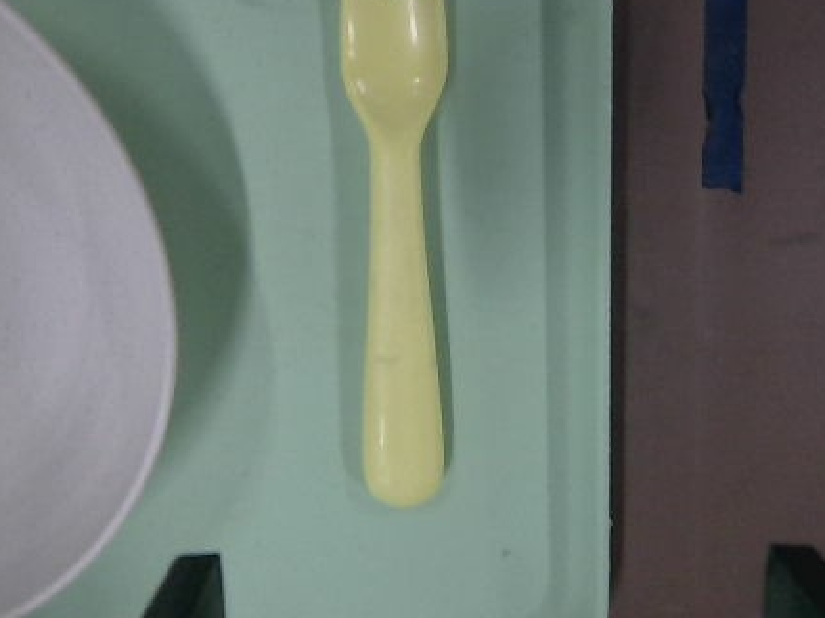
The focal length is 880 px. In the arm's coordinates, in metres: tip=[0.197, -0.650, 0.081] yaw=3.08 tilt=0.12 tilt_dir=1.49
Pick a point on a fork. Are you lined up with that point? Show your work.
Fork: pixel (395, 44)
Going straight down, the gripper lands at: (469, 402)
Offset right in the image ≈ -0.017 m
Offset up in the image ≈ 0.095 m
Image right, in the arm's axes = (cos(yaw), sin(yaw)) = (cos(3.08), sin(3.08)) = (-0.998, 0.062)
Image up, in the arm's axes = (-sin(yaw), cos(yaw)) = (-0.062, -0.998)
Move = offset right × image right + offset up × image up = -0.017 × (-0.998, 0.062) + 0.095 × (-0.062, -0.998) = (0.011, -0.096) m
Goal = tip + move = (0.197, -0.650) + (0.011, -0.096) = (0.208, -0.746) m
Distance to move = √(0.011² + (-0.096)²) = 0.097 m
Lined up (within 0.02 m)? 0.097 ≥ 0.02, so no
